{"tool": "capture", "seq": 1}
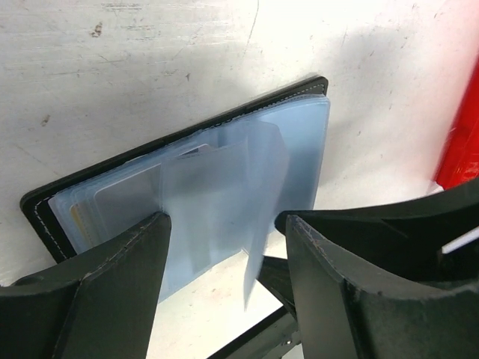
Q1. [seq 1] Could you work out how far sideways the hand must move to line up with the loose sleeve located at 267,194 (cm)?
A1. 2.3 centimetres to the right.

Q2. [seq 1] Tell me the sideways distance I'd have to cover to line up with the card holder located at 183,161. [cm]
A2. 1.9 centimetres to the left.

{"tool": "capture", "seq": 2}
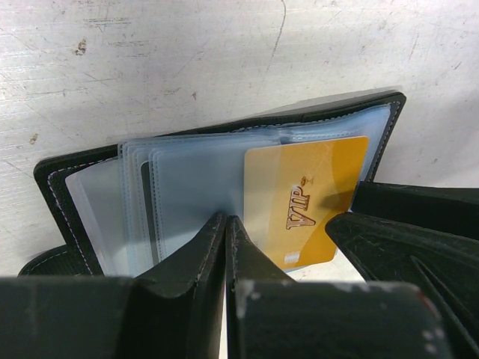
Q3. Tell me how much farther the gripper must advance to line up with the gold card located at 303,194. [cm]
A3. About 1.2 centimetres.

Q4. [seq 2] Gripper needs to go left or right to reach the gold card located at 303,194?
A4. Right.

